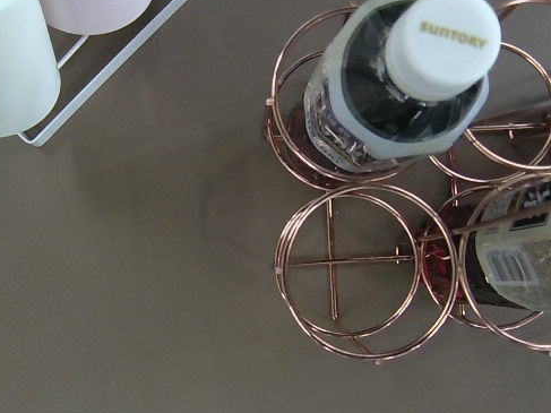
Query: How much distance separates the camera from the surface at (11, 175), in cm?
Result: About 36.1 centimetres.
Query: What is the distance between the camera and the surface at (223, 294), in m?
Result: About 0.364 metres.
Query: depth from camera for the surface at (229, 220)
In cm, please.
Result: About 36.8 centimetres.
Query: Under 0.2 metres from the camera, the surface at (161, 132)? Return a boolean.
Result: False
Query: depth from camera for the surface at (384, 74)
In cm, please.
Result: About 17.2 centimetres.
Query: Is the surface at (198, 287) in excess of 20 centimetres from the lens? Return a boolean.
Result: True
